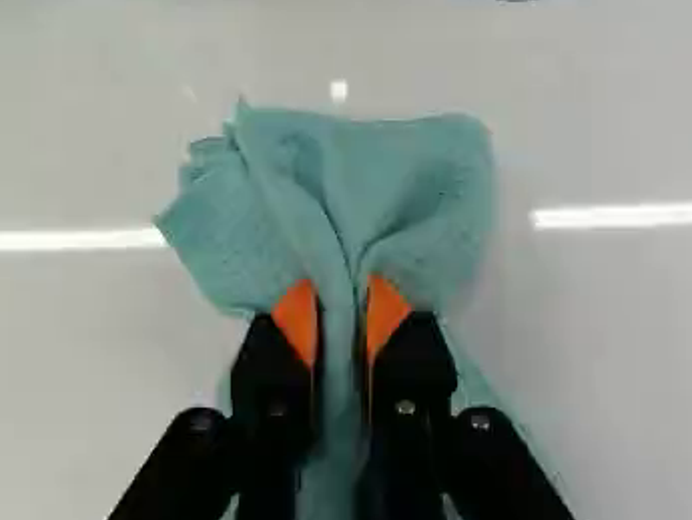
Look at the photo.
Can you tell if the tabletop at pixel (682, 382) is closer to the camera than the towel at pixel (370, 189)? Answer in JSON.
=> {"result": false}
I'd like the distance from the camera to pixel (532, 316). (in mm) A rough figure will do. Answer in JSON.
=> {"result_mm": 249}
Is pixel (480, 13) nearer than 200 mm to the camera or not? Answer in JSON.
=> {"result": false}
